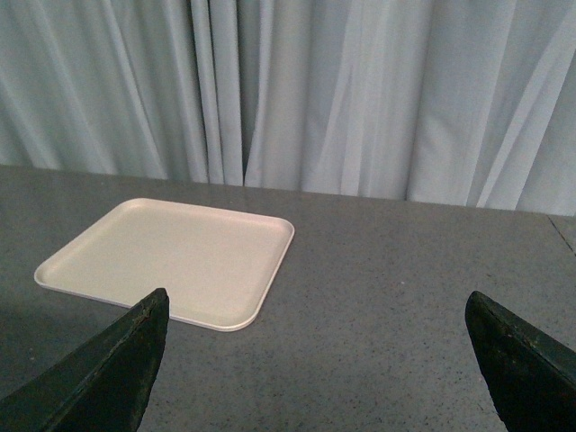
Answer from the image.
1. What's the distance to the plate at 172,256 from the camera position?
About 50.7 cm from the camera.
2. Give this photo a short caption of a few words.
Cream tray on a dark table
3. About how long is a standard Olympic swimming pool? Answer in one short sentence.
An Olympic swimming pool is 50 metres long.
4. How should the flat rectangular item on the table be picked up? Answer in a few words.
Grip it by one edge.
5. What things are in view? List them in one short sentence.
There is a cream rectangular tray, a dark grey tabletop, pale curtains and two black gripper fingers.
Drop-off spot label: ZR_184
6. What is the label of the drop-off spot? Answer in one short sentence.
The drop-off spot is labelled ZR_184.
